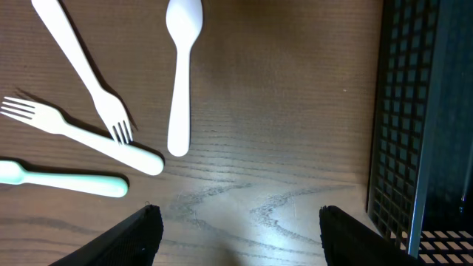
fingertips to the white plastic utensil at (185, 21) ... left: 0.048 m; up: 0.068 m; forward: 0.169 m
